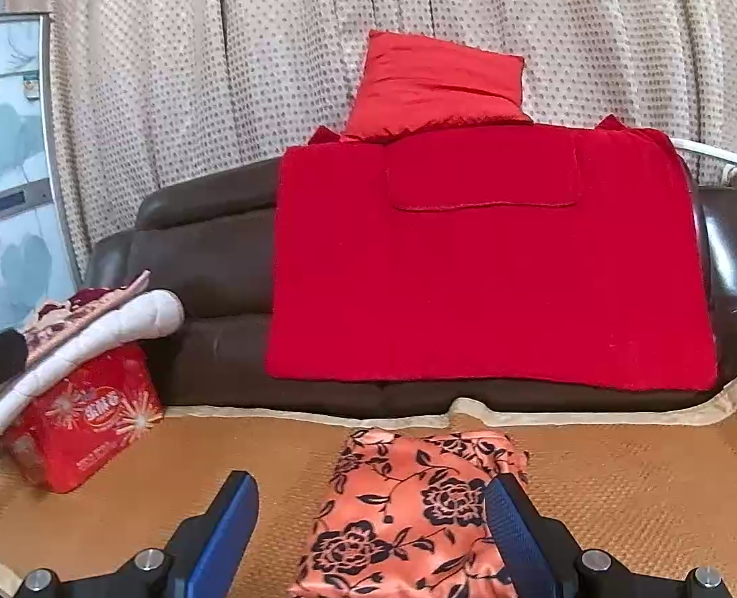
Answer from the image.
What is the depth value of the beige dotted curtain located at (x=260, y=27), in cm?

89.3

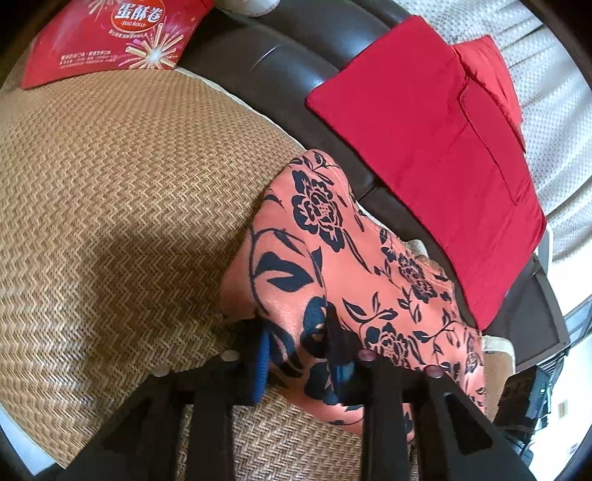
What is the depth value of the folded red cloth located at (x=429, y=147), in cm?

39.2

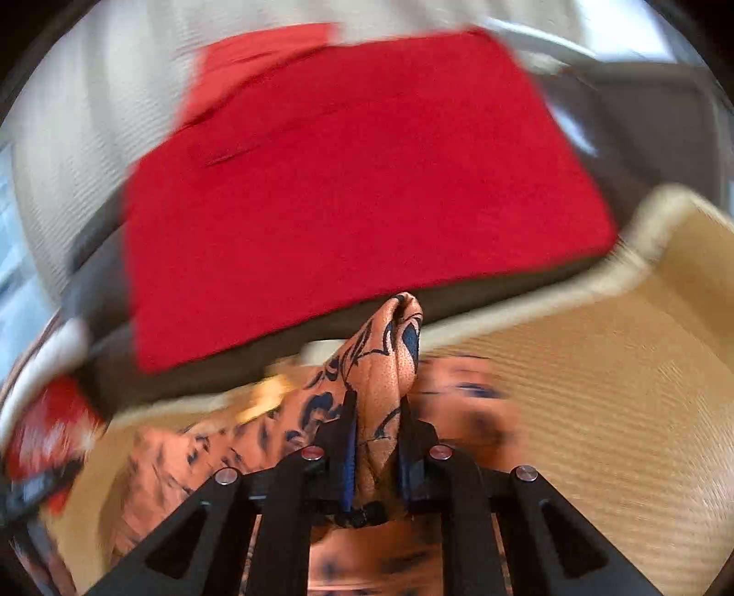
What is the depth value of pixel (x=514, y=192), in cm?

36.7

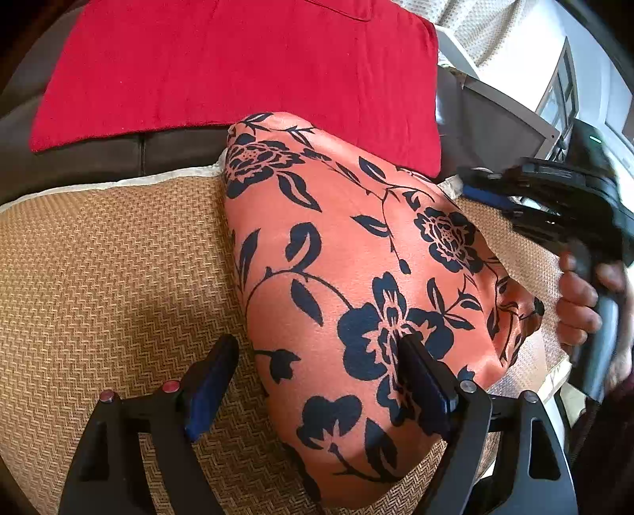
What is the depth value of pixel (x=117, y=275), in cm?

14.9

